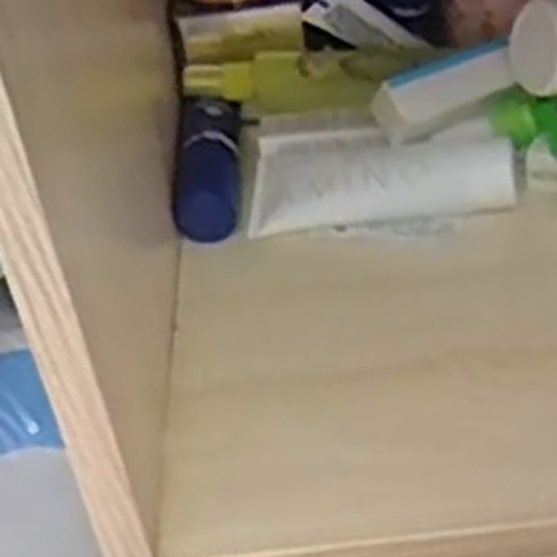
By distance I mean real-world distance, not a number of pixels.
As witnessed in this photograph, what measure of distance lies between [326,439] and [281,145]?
0.723ft

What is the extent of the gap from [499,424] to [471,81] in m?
0.221

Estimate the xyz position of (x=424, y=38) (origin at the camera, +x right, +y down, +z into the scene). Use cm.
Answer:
(9.1, -14.8, 77.3)

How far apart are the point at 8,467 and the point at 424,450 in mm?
242

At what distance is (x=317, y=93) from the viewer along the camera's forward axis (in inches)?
28.68

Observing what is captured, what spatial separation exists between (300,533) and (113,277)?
0.209m

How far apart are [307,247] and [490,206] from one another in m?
0.101

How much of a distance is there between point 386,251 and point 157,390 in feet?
0.489

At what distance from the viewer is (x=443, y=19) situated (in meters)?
0.770

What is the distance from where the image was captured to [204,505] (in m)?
0.536

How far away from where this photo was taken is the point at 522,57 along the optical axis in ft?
2.168

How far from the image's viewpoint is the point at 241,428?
0.571 m

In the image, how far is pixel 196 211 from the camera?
2.274ft

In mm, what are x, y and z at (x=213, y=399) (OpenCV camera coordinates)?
(-30, 57, 588)

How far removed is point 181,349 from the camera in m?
0.622

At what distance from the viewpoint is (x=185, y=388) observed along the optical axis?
0.598 meters

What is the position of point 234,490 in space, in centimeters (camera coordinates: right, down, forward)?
(-1.9, 9.2, 54.2)

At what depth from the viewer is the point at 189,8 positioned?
771 mm
